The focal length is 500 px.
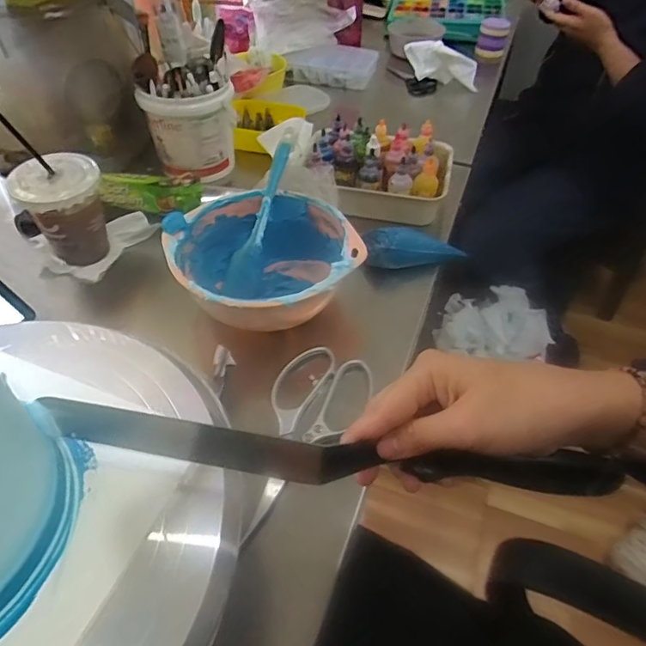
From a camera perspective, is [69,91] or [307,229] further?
[69,91]

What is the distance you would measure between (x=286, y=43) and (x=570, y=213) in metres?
0.904

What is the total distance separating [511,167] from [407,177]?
957 millimetres

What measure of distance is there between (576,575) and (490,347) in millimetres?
664

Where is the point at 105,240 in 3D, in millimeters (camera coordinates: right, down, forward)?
(-265, -100, 608)

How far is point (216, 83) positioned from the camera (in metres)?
0.633

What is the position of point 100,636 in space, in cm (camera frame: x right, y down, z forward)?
(-14.9, 21.0, 33.4)

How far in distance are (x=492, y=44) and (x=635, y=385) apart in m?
1.038

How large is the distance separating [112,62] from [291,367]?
0.498 m

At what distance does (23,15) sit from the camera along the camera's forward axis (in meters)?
0.561

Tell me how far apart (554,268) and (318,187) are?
1252mm

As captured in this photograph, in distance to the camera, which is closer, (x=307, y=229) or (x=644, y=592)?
(x=644, y=592)

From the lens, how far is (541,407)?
22.6 centimetres

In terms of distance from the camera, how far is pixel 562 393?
0.229m

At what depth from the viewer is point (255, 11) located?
93.6cm

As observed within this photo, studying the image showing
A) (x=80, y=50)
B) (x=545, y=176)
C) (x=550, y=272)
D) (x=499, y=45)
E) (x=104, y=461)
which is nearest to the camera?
(x=104, y=461)

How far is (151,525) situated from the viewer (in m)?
0.259

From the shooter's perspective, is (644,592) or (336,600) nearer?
(644,592)

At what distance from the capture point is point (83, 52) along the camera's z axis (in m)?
0.632

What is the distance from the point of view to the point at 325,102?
2.911 feet

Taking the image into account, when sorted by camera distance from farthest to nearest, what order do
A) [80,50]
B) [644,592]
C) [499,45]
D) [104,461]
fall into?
[499,45] > [80,50] > [644,592] > [104,461]

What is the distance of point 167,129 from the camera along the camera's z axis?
2.148ft

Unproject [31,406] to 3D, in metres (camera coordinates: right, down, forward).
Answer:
(-0.152, 0.044, 0.260)
